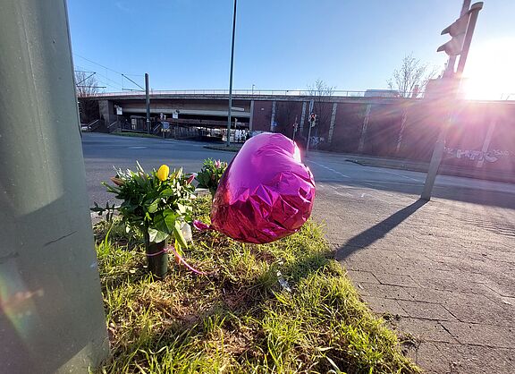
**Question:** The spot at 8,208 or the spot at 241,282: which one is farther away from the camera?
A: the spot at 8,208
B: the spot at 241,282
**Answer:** B

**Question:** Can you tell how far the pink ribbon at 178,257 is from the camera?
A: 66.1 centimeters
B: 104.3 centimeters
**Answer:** B

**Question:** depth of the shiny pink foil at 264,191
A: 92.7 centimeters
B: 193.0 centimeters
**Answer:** A

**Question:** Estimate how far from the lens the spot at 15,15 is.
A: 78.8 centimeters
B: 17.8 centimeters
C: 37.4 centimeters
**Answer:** A

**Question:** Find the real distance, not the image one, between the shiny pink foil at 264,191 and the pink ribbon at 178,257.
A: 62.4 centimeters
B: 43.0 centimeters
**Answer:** B

